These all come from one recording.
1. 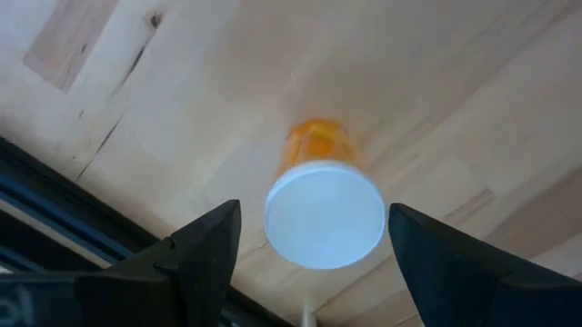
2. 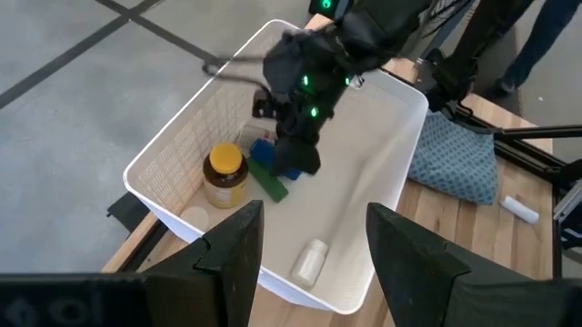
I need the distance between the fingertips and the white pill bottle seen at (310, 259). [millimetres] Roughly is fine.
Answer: about 415 millimetres
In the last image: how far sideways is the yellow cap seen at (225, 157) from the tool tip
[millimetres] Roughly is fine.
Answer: left 113 millimetres
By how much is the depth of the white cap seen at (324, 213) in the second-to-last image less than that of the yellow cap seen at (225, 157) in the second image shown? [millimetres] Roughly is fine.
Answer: 343 millimetres
